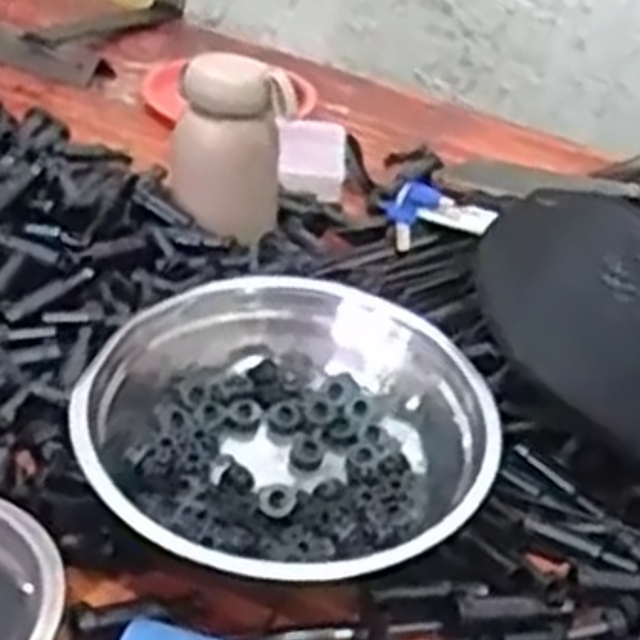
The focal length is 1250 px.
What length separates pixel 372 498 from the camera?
0.697m

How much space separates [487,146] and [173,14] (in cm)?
44.0

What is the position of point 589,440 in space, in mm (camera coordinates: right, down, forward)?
(164, 73, 754)

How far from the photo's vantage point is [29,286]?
2.781ft

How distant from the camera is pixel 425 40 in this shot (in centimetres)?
218.8

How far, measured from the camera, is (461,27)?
7.027 ft

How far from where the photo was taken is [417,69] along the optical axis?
7.262 ft

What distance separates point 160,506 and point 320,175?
1.486 ft

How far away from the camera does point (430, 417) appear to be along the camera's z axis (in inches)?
29.38

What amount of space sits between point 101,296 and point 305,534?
27.2 cm

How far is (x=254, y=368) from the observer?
0.770 meters

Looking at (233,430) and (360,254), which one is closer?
(233,430)

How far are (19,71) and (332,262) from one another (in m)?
0.451

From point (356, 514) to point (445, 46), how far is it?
5.281ft

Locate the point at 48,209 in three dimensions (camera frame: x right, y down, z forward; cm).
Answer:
(-19.2, -7.9, 89.8)

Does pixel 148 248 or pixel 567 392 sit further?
pixel 148 248

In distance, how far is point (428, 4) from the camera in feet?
7.073

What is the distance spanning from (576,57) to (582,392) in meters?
1.441

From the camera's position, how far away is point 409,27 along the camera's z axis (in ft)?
7.222

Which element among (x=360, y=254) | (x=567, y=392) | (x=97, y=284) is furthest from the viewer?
(x=360, y=254)

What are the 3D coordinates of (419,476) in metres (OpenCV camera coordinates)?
(0.057, 0.089, 0.716)

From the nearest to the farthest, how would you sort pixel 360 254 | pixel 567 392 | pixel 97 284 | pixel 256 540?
pixel 256 540 < pixel 567 392 < pixel 97 284 < pixel 360 254

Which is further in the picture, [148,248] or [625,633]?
[148,248]
